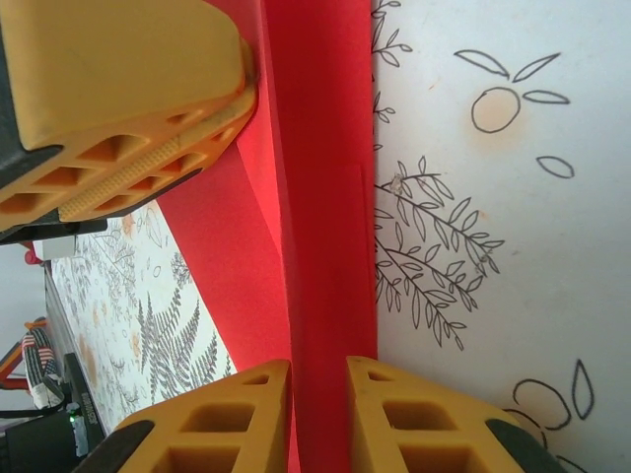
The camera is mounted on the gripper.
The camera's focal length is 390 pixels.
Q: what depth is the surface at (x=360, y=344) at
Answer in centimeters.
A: Maybe 9 cm.
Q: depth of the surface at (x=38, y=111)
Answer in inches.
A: Roughly 2 in from the viewpoint.
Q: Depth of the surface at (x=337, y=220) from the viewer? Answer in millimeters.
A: Looks like 93 mm.
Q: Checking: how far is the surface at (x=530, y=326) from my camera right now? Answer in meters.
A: Estimated at 0.07 m.
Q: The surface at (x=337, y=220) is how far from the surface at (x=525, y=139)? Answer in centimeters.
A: My estimate is 4 cm.
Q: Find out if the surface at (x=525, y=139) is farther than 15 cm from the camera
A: no
